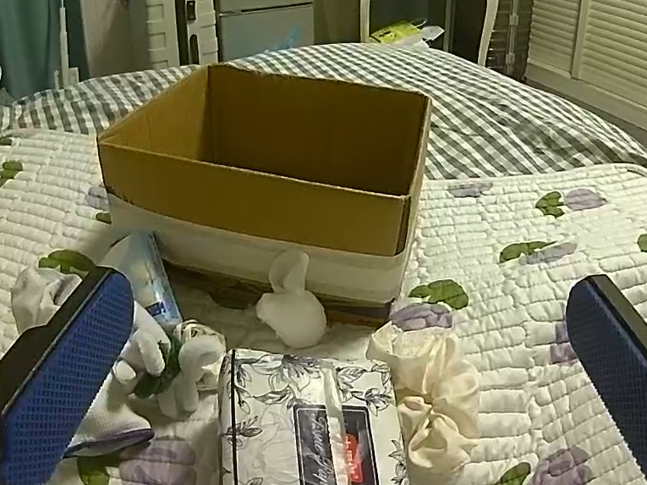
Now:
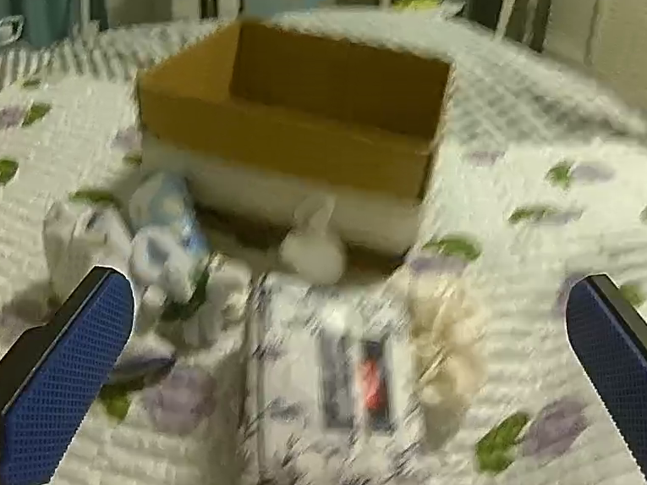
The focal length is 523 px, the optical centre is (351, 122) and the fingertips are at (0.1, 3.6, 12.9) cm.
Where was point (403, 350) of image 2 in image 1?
[387, 418]
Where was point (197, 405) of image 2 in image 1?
[177, 480]
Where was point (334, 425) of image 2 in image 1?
out of view
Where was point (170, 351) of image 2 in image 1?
[147, 424]
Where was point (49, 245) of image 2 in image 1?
[18, 315]
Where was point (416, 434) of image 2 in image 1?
out of view
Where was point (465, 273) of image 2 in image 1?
[453, 324]
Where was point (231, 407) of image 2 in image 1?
[211, 483]
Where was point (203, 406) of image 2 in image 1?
[183, 481]
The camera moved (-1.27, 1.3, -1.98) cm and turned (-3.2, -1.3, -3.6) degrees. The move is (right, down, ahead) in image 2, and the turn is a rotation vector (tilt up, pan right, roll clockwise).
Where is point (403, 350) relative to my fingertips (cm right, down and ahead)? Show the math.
Same point in image 1: (387, 418)
Lens distortion: too large to triangulate
Depth by eye: about 24.5 cm
Right of the camera: about 2.6 cm
Down from the camera: about 11.5 cm
From the fingertips = (right, down, depth) - fingertips = (2.6, 11.5, 24.5) - (0.1, 3.6, 12.9) = (2.5, 7.9, 11.6) cm
Between the fingers? no
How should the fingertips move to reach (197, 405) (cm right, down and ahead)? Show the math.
Same point in image 1: (177, 480)
Lens distortion: too large to triangulate
Depth by eye: about 24.4 cm
Right of the camera: about -8.4 cm
Down from the camera: about 15.3 cm
From the fingertips = (right, down, depth) - fingertips = (-8.4, 15.3, 24.4) - (0.1, 3.6, 12.9) = (-8.5, 11.7, 11.5) cm
Between the fingers? no
